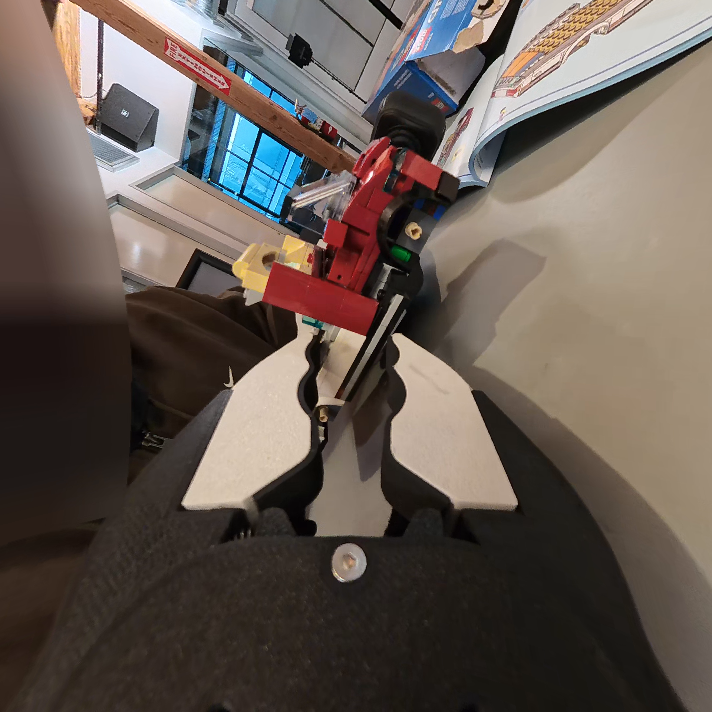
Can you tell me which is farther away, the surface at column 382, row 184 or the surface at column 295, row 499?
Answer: The surface at column 382, row 184, it's more distant.
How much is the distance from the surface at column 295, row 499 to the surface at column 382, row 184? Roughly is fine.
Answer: My estimate is 11 cm.
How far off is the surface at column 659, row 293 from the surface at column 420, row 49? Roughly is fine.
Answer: About 34 cm, straight-line.
